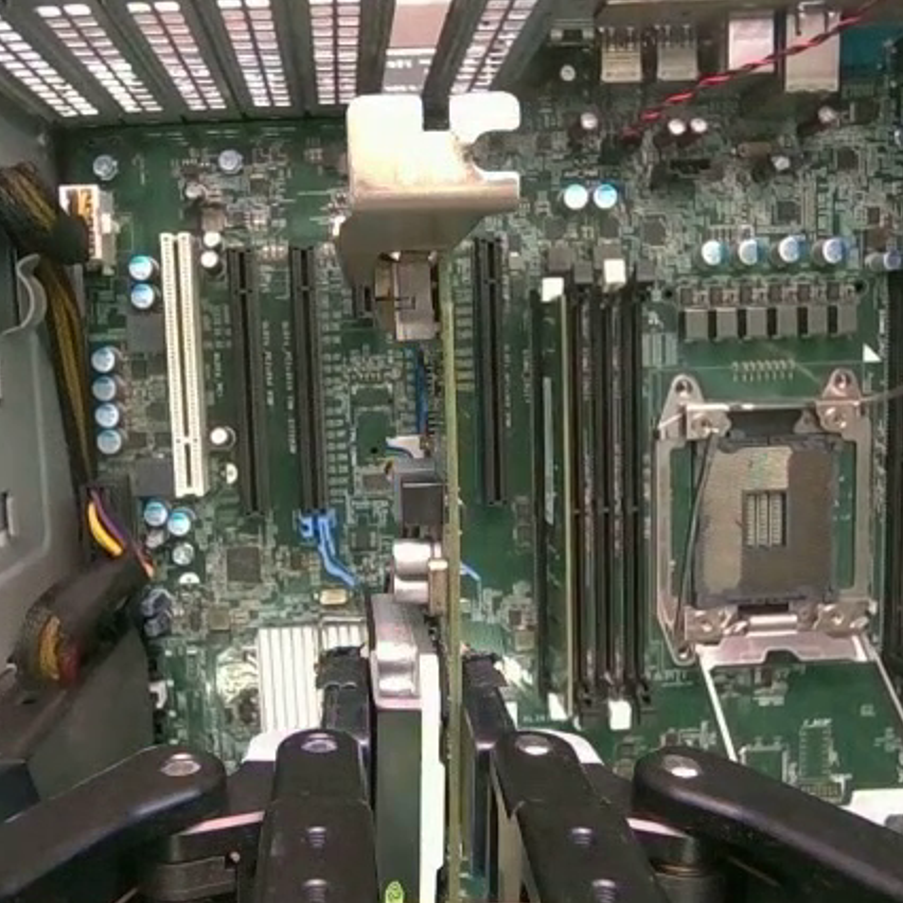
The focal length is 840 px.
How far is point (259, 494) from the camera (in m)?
0.284
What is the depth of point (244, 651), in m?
0.291
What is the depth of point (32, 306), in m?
0.237
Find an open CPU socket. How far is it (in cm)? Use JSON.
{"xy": [764, 518], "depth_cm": 28.9}
